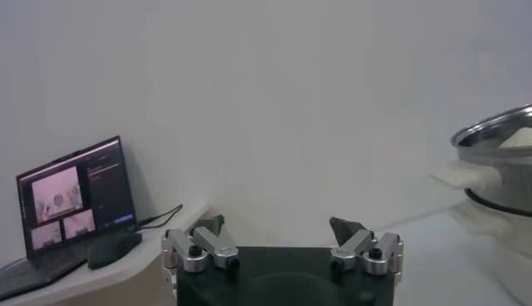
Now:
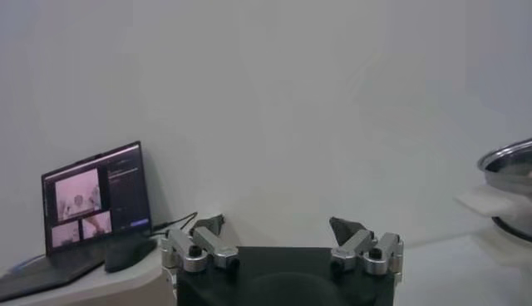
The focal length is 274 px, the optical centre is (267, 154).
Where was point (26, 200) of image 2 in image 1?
[1, 204]
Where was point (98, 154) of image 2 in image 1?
[76, 151]
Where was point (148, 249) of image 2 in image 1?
[133, 243]
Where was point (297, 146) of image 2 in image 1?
[279, 134]
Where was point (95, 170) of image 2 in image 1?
[73, 168]
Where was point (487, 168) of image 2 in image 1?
[460, 144]
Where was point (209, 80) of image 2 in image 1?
[187, 70]
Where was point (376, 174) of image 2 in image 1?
[357, 157]
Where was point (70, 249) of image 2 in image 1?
[52, 249]
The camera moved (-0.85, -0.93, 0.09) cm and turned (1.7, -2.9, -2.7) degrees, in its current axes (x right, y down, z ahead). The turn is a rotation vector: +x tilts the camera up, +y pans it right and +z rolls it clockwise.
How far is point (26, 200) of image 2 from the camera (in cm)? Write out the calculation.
In image 1: (1, 204)
Lens distortion: small
Without the rotation = (1, 204) rotated by (-1.7, 2.9, 2.7) degrees = (23, 198)
Disparity in x = 23 - 26 = -3 px, too small to triangulate
Depth by eye ≈ 91.1 cm
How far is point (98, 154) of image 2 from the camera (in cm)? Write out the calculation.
In image 1: (76, 151)
Lens distortion: small
Without the rotation = (76, 151) rotated by (-1.7, 2.9, 2.7) degrees = (96, 151)
Disparity in y = 151 - 154 = -3 px, too small to triangulate
Depth by eye ≈ 81.2 cm
